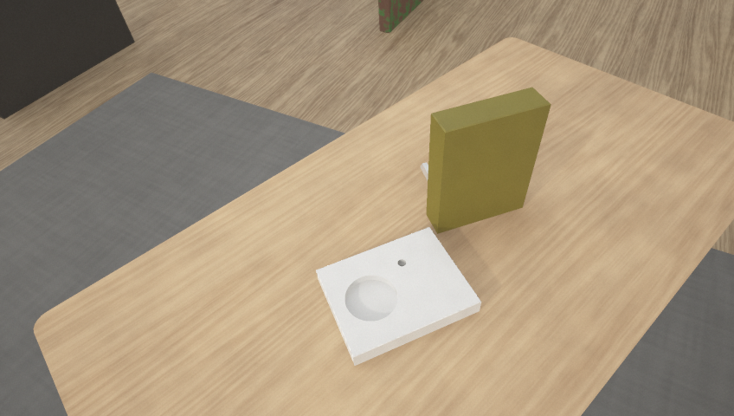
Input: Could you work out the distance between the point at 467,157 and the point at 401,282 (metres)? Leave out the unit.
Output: 0.10
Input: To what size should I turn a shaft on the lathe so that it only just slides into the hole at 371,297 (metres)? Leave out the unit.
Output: 0.04
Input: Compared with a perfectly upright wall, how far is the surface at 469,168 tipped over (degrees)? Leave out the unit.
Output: 0
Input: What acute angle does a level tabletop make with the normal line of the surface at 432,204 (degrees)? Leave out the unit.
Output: 0
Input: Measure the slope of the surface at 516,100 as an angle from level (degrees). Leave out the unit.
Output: 0
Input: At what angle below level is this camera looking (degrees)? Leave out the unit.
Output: 47
